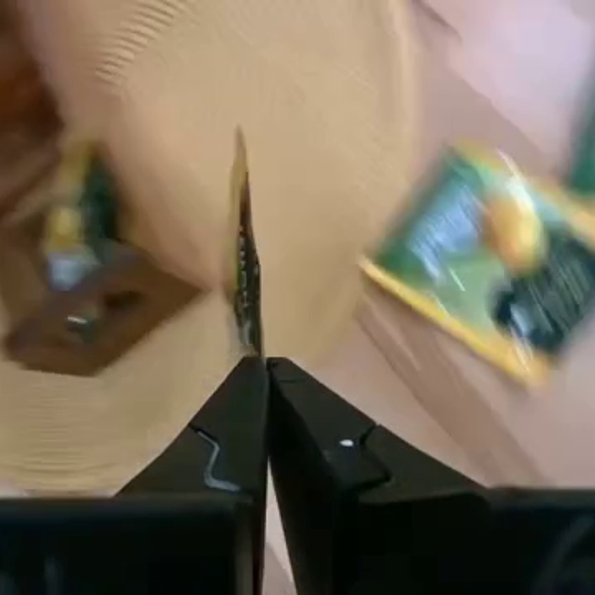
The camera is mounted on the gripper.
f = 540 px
the green sachet at (503, 261) width across = 75mm
